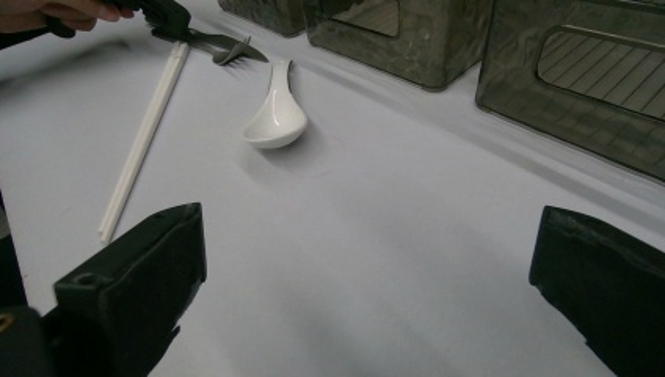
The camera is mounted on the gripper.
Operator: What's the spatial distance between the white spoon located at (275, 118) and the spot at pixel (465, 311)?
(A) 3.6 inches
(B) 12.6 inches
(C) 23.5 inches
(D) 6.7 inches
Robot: D
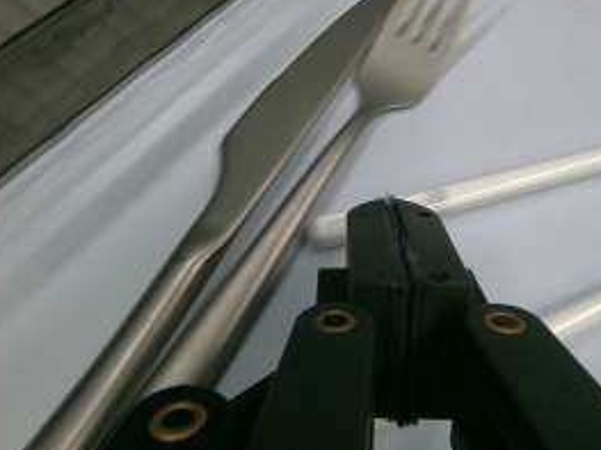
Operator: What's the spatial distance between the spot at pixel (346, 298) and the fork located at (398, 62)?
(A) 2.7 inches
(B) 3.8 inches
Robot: B
